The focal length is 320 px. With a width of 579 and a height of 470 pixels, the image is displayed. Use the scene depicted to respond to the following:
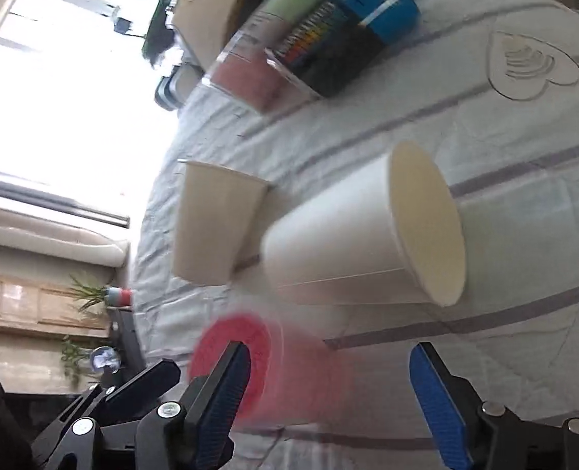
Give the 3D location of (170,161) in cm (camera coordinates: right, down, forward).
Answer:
(-16.5, -10.3, 40.7)

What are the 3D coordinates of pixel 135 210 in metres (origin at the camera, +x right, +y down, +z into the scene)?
(-1.348, -0.236, 2.523)

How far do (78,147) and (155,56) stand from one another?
3.552 ft

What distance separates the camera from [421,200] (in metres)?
0.116

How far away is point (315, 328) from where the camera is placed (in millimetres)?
188

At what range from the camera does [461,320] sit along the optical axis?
0.131 m

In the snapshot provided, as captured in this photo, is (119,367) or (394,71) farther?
(119,367)

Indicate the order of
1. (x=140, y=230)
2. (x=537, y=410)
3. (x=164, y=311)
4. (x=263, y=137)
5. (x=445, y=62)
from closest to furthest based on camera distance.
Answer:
1. (x=537, y=410)
2. (x=445, y=62)
3. (x=263, y=137)
4. (x=164, y=311)
5. (x=140, y=230)

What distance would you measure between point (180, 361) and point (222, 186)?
0.599 feet

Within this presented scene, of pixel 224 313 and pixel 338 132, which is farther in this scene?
pixel 224 313

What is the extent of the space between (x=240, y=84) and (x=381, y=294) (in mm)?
215

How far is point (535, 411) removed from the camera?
0.094 meters

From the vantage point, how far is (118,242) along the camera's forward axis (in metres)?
2.373

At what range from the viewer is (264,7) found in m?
0.238

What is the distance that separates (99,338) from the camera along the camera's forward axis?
1.794 metres

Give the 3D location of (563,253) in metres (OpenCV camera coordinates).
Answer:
(0.123, 0.005, 0.103)

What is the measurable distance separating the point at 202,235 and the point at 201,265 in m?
0.023

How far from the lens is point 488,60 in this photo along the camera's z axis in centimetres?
14.7

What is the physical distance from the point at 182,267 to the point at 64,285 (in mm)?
2389

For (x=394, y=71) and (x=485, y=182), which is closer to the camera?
(x=485, y=182)

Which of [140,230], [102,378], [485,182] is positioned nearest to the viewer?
[485,182]

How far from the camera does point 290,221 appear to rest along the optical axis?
0.511 ft

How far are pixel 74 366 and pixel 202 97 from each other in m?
2.006
